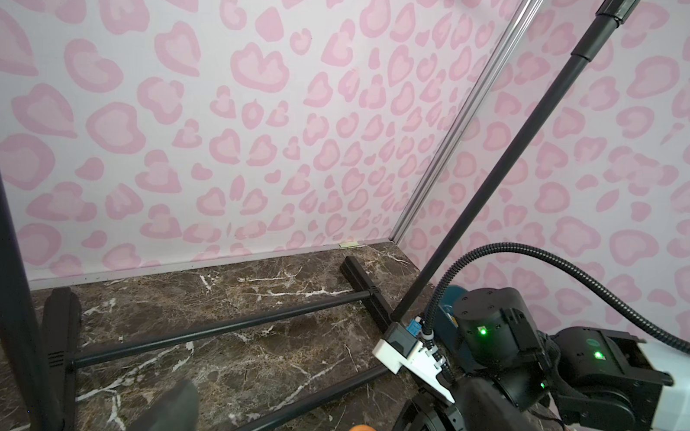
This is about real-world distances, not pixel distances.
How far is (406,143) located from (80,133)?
0.678 m

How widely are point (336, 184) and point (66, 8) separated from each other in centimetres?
52.8

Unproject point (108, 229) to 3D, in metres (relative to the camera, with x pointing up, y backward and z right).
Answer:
(-0.023, -0.468, -0.400)

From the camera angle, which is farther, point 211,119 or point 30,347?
point 211,119

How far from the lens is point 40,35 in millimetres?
316

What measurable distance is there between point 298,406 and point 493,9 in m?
0.863

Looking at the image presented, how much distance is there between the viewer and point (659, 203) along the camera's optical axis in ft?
1.963

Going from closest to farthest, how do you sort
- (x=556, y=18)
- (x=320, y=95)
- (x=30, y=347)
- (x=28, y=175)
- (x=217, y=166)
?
(x=30, y=347) → (x=28, y=175) → (x=217, y=166) → (x=320, y=95) → (x=556, y=18)

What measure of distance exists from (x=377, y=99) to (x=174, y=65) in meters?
0.403

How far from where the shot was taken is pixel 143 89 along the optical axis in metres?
0.400

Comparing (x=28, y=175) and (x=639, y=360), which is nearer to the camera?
(x=639, y=360)

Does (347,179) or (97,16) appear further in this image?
(347,179)

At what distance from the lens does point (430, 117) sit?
2.617ft

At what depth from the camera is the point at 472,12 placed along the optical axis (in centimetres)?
67.5

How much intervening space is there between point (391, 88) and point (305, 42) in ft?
0.770

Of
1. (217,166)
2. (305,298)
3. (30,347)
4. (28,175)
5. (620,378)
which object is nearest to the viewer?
(30,347)

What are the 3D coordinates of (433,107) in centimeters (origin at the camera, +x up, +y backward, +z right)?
(26.0, -77.9, 22.7)

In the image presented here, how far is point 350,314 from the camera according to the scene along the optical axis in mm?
645

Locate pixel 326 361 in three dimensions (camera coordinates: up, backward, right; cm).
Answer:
(-25.4, -52.7, -3.6)

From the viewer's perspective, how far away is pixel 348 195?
78.5cm

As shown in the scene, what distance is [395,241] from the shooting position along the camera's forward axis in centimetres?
103.3

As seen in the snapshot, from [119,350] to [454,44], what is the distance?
84.3cm

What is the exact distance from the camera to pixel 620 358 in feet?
0.916
